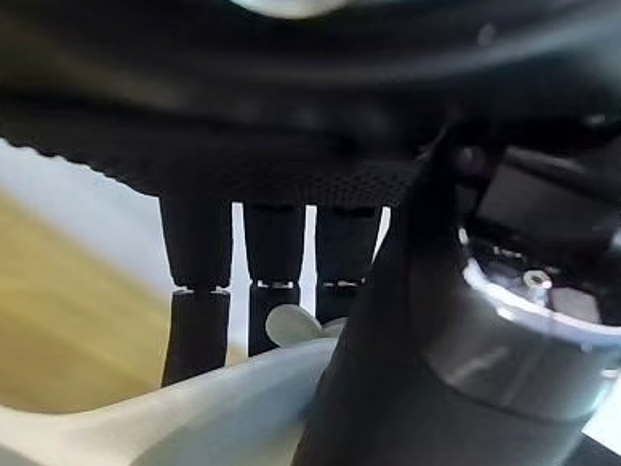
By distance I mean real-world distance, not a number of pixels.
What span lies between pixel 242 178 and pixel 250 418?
5.9 cm

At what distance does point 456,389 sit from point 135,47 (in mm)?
49

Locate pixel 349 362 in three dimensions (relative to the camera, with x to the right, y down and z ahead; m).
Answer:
(0.005, 0.017, 0.063)

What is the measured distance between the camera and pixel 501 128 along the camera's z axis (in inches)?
2.41

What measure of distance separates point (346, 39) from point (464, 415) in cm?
4.2

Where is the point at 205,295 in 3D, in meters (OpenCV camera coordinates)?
(-0.031, 0.019, 0.145)

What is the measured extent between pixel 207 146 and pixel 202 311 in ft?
0.290

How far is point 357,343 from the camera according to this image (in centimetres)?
6.1

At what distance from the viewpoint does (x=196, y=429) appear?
0.371 ft

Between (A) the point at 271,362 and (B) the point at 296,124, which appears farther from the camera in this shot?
(A) the point at 271,362

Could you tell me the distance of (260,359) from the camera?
10.3 cm

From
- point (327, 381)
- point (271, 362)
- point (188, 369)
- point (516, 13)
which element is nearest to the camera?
point (516, 13)

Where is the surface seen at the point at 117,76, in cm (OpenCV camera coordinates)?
(-2.0, -1.6, 5.5)

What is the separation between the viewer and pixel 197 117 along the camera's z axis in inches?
2.34

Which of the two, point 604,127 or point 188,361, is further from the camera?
point 188,361

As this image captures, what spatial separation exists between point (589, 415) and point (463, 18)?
0.152 ft

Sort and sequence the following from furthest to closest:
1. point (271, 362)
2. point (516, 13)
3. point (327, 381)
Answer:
point (271, 362), point (327, 381), point (516, 13)

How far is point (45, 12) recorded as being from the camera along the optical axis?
0.162 feet

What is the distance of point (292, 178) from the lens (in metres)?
0.075

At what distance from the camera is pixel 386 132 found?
0.205 ft

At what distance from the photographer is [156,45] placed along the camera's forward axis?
2.03 inches

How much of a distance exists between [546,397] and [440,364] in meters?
0.013

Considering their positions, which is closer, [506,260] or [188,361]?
[506,260]
